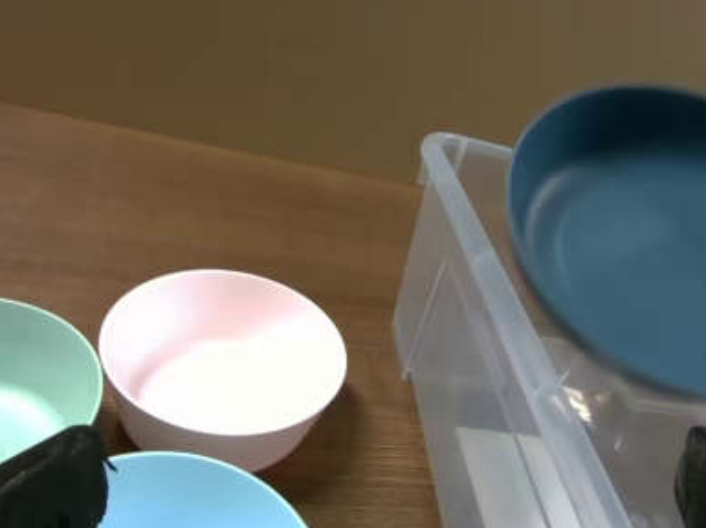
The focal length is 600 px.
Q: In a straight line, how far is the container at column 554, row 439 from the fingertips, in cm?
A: Approx. 10.9 centimeters
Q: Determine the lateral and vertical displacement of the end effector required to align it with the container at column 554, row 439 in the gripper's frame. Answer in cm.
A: Right: 5.1 centimeters / down: 6.5 centimeters
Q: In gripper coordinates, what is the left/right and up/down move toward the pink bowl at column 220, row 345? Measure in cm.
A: Left: 10.1 centimeters / down: 13.2 centimeters
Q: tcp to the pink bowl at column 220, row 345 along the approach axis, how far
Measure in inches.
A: Approx. 8.4 inches
